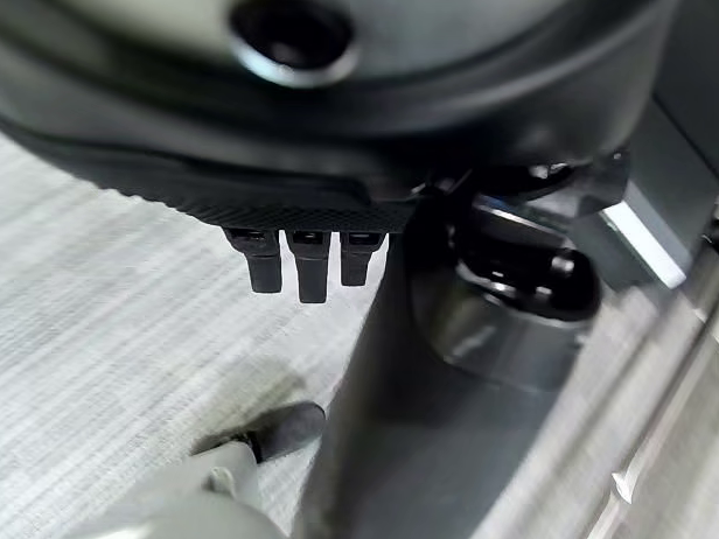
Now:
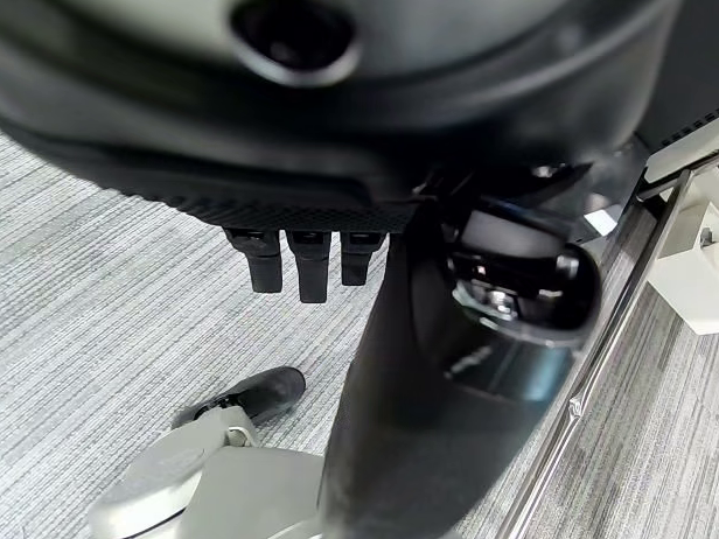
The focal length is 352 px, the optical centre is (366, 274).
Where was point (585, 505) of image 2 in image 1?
out of view
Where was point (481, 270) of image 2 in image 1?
moved
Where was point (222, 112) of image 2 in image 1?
on the gripper
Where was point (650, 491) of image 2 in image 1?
out of view
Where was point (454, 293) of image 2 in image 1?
moved
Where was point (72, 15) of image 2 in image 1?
on the gripper
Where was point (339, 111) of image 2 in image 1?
on the gripper
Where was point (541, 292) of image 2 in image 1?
on the gripper
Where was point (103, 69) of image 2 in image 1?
on the gripper
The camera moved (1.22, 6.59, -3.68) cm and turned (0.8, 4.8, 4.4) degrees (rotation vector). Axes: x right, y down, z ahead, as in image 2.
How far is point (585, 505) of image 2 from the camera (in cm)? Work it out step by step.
Match in image 1: out of view, so can't triangulate
Depth by eye ≈ 71.4 cm
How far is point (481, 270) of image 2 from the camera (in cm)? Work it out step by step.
Match in image 1: it moved, so can't triangulate
Depth by eye ≈ 7.3 cm
